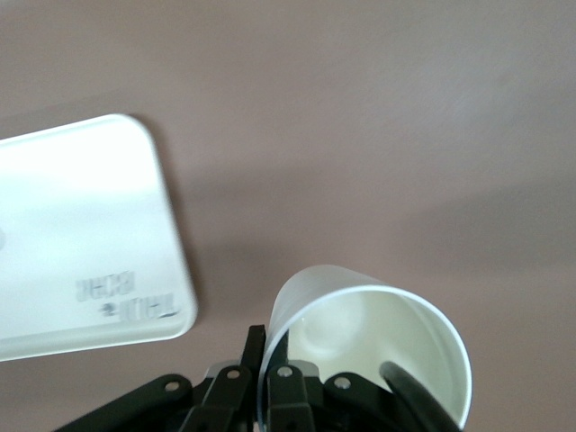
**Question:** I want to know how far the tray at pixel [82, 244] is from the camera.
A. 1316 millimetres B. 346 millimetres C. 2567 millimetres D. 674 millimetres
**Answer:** B.

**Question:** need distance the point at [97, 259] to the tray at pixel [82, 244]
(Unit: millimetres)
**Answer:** 21 millimetres

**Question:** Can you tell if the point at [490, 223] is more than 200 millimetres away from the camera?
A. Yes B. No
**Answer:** A.

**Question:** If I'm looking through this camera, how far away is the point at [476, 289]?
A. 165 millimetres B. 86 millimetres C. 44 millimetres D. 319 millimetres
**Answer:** D.

